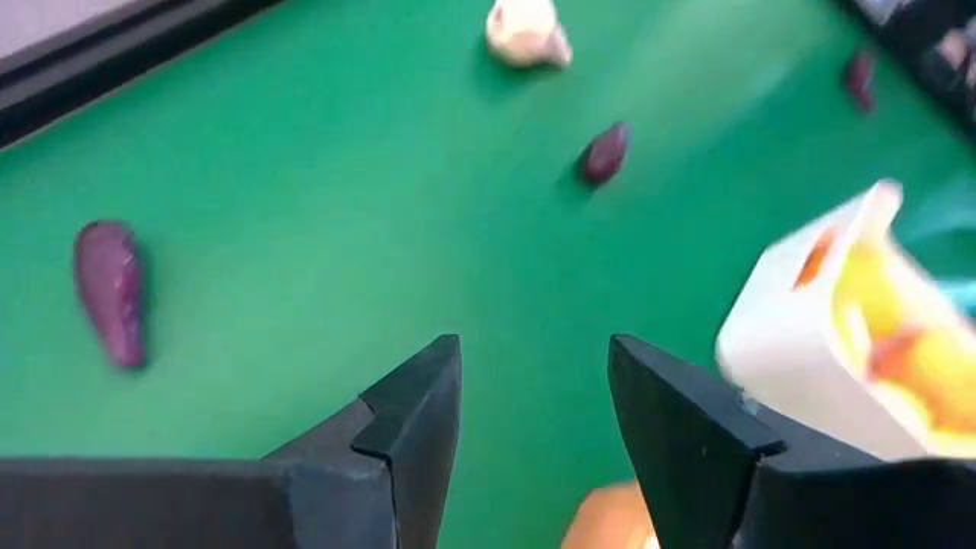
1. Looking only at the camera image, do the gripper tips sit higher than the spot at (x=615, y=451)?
Yes.
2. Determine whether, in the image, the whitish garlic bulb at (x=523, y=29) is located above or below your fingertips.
Above.
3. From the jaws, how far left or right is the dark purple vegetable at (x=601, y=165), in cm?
right 5.6
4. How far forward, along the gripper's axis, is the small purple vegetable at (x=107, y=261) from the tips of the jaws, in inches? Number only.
3.3
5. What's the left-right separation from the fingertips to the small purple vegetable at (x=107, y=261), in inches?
left 6.3
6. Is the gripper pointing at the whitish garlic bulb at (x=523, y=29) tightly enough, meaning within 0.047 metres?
No.
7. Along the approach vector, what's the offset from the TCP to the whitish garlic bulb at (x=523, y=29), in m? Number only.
0.235
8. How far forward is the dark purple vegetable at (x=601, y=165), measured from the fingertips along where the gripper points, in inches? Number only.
8.3
